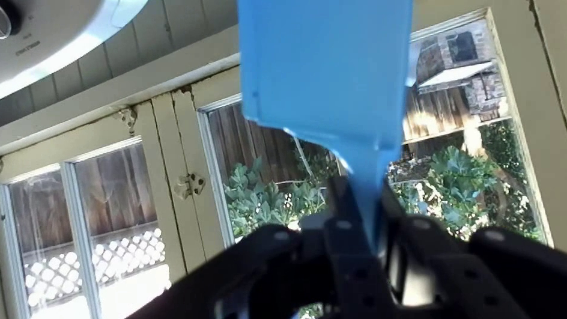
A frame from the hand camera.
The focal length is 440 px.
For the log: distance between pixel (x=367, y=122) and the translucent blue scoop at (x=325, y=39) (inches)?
roughly 1.2 in

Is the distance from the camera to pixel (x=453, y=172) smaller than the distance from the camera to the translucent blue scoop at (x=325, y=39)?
No.

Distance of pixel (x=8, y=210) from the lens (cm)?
110.4 cm, roughly.

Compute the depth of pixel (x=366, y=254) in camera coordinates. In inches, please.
Somewhere near 4.2 in.

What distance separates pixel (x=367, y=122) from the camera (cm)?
Pixel (x=367, y=122) sits about 14.8 cm away.

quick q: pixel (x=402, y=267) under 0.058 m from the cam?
No.

